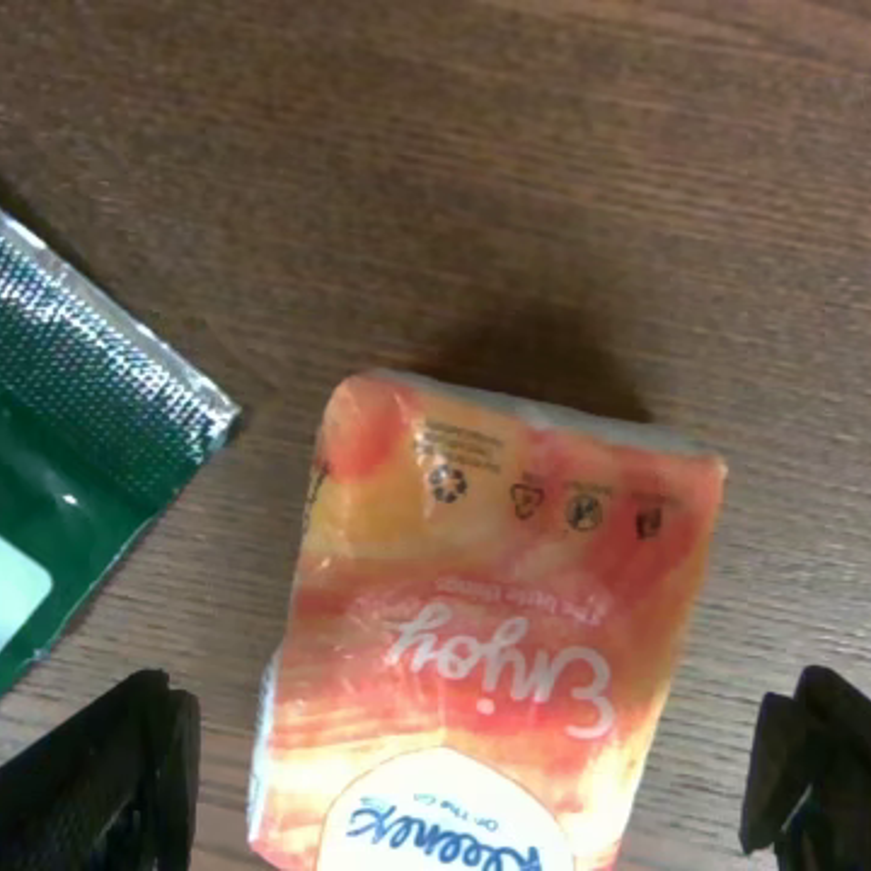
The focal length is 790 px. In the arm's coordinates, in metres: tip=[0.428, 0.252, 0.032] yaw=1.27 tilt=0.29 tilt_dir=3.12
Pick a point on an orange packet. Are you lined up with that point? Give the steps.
Orange packet: pixel (511, 516)
Where the gripper would land: (433, 697)
Offset right in the image ~ 0.009 m
Offset up in the image ~ 0.024 m
Image right, in the arm's axes = (cos(yaw), sin(yaw)) = (cos(1.27), sin(1.27)) = (0.296, 0.955)
Image up, in the arm's axes = (-sin(yaw), cos(yaw)) = (-0.955, 0.296)
Move = offset right * image right + offset up * image up = 0.009 * (0.296, 0.955) + 0.024 * (-0.955, 0.296) = (-0.020, 0.016) m
New position = tip + move = (0.428, 0.252) + (-0.020, 0.016) = (0.408, 0.268) m
Distance to move = sqrt((-0.020)**2 + 0.016**2) = 0.026 m
Lined up (within 0.02 m)? 0.026 >= 0.02, so no
